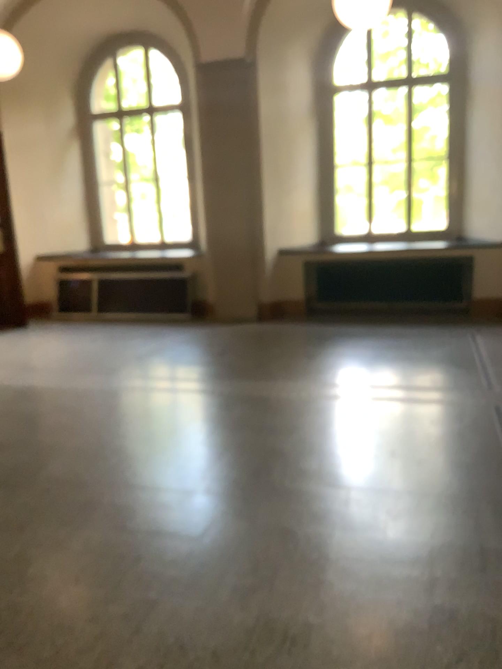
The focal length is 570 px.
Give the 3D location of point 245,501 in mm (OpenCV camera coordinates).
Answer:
(-20, 870, 2846)

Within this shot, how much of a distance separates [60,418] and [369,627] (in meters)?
2.86

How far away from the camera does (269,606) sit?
2.09 metres

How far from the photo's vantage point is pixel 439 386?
14.3 feet

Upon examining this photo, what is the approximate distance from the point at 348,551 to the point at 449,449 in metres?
1.21

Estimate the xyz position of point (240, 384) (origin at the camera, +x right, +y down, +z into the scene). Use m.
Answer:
(-0.08, 0.47, 4.73)

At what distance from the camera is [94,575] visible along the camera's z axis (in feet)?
7.62

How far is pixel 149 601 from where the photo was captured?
215cm

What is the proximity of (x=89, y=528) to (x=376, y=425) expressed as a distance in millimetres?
1907

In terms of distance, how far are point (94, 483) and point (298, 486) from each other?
1113 mm

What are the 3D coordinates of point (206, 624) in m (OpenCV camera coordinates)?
(-0.15, 1.04, 2.00)

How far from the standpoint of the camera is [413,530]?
2.52m

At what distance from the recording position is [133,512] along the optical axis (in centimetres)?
280

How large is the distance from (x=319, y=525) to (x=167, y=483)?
0.90 m

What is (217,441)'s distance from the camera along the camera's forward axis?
11.9 ft

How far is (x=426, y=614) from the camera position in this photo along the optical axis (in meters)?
2.01

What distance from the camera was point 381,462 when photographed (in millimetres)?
3191
